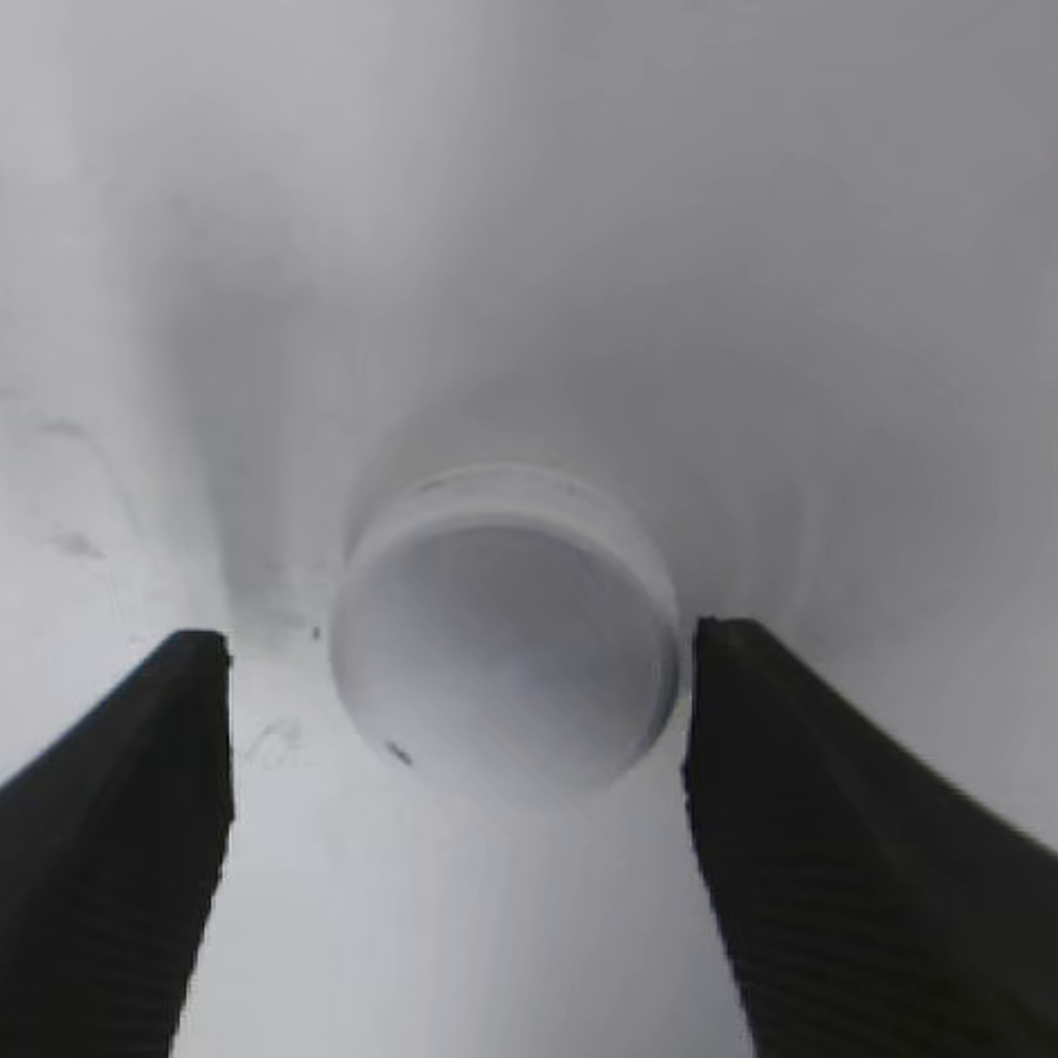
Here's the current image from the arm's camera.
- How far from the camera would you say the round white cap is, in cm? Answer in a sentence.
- The round white cap sits 10.7 cm from the camera.
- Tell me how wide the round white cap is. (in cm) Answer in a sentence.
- To grasp the round white cap, the gripper must open about 3.6 cm.
